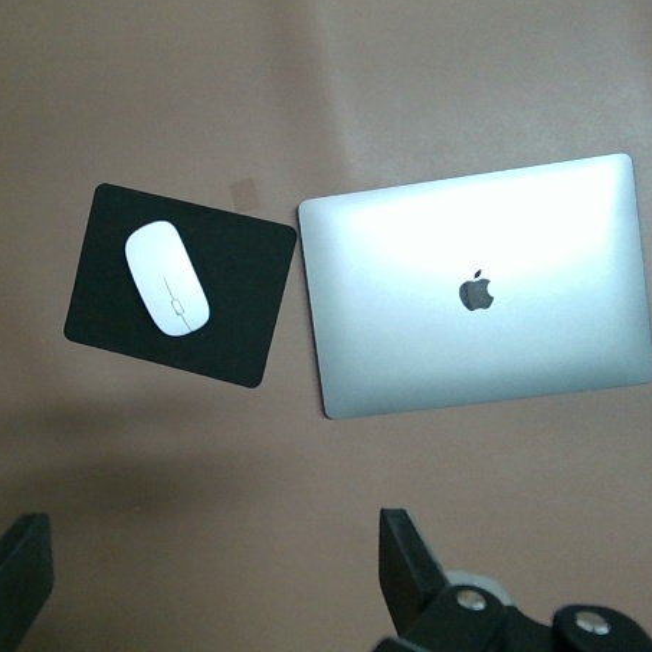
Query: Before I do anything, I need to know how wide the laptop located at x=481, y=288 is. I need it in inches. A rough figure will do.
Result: The laptop located at x=481, y=288 measures 8 inches across.
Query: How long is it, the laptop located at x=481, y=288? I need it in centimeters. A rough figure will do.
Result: At its longest, the laptop located at x=481, y=288 measures roughly 30 centimeters.
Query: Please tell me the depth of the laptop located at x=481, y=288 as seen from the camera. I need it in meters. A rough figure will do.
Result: Looking through the camera, the laptop located at x=481, y=288 is about 0.51 meters away.
